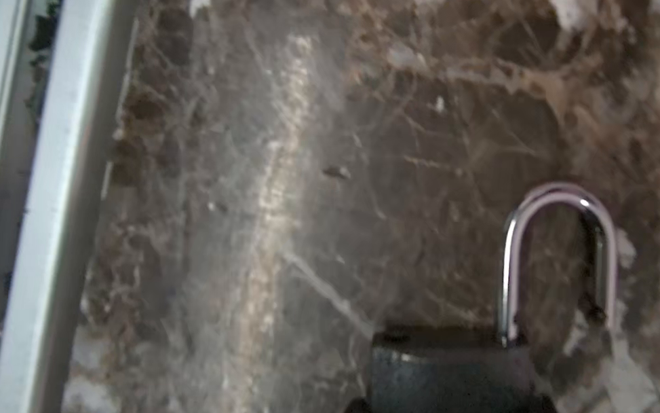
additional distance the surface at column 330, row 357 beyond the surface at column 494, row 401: 2.2 centimetres
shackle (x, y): column 557, row 242
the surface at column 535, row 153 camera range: 9.1 centimetres
